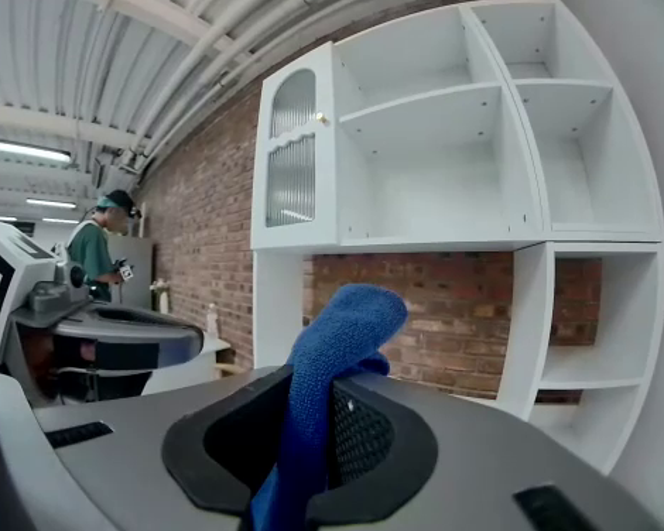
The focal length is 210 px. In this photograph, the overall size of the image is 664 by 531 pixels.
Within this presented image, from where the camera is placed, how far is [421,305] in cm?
68.1

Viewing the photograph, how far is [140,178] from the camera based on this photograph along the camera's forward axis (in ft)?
8.092

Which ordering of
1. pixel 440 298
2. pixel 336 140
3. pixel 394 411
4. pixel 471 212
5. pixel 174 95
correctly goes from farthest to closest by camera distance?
pixel 174 95 → pixel 440 298 → pixel 471 212 → pixel 336 140 → pixel 394 411

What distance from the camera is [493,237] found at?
0.333m

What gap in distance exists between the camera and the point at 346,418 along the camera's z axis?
0.079 metres

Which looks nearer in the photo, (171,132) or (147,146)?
(171,132)

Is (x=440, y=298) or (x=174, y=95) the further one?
(x=174, y=95)

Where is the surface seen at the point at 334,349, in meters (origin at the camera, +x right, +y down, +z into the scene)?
(0.001, 0.038, 0.094)

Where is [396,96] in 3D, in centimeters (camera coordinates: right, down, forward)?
(24.0, -58.6, 62.6)

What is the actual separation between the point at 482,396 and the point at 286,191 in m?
0.876

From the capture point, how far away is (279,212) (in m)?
0.560

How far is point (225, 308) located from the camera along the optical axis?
3.939ft

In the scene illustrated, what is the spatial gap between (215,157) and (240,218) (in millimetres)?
646

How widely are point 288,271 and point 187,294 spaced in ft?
4.154

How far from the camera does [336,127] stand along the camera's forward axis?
0.480 meters

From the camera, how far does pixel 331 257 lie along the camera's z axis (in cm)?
84.8

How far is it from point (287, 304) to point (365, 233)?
37.1 centimetres

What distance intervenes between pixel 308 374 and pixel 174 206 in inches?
89.86

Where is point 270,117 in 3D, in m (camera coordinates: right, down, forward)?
(-0.188, -0.480, 0.587)

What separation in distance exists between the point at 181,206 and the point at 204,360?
1397 mm

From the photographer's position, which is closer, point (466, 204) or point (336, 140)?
point (336, 140)

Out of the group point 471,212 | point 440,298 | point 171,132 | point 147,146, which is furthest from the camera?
point 147,146

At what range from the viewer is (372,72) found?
0.580 m
